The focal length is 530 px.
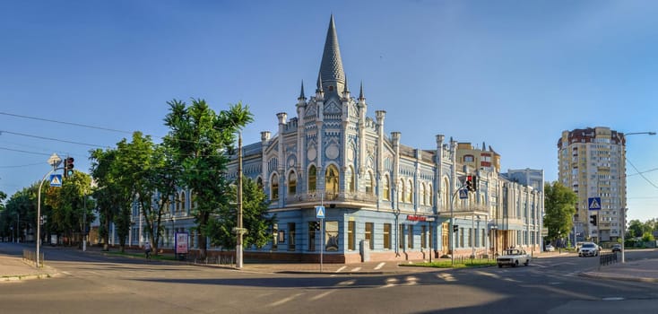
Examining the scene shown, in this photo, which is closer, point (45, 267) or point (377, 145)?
point (45, 267)

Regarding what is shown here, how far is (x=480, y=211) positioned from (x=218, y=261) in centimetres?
2585

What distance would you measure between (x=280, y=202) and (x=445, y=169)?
18125 mm

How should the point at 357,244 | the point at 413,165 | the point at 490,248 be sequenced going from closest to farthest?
1. the point at 357,244
2. the point at 413,165
3. the point at 490,248

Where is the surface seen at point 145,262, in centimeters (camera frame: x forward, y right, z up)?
(4134, -1424, -818)

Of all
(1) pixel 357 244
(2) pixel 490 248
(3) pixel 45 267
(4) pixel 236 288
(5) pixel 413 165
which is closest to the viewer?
(4) pixel 236 288

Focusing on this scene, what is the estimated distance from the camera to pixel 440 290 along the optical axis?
19.6 meters

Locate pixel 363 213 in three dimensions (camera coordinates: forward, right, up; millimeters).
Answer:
(41938, 2720, -4416)

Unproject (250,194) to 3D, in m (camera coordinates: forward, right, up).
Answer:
(40.34, -5.95, -2.82)

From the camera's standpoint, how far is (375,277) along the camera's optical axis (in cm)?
2767

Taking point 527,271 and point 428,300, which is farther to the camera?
point 527,271

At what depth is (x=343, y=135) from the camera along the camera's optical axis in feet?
133

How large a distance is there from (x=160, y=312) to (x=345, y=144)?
27.8 meters

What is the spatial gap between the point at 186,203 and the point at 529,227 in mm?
46517

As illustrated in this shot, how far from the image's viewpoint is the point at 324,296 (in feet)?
57.5

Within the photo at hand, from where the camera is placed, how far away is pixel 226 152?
46.1m

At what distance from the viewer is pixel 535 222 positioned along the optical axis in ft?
251

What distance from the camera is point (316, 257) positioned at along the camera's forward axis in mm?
40312

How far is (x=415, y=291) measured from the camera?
1928 cm

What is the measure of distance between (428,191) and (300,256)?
50.5ft

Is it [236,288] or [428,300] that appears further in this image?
[236,288]

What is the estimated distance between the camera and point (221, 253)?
5016cm

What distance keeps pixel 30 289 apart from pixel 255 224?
2104cm
